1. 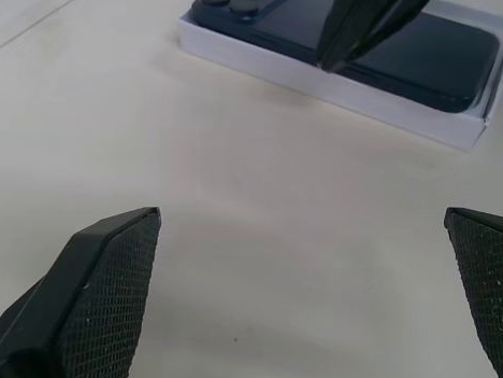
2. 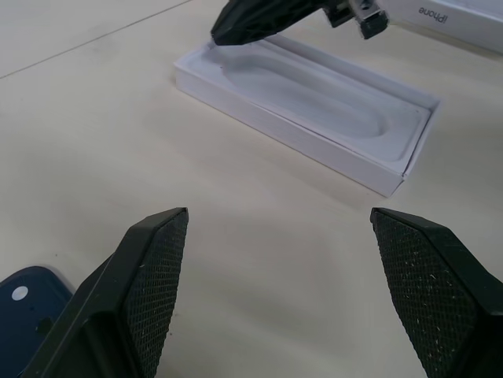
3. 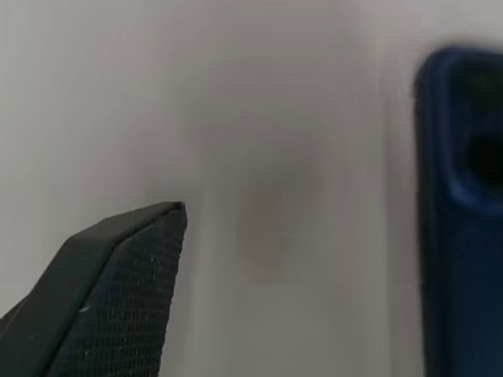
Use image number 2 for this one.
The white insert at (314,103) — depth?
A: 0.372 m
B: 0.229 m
B
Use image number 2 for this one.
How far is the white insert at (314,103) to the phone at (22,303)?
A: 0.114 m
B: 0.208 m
B
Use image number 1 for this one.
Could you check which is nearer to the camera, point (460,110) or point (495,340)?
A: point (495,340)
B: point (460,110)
A
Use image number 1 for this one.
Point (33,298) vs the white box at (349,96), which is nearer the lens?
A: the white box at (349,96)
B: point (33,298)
B
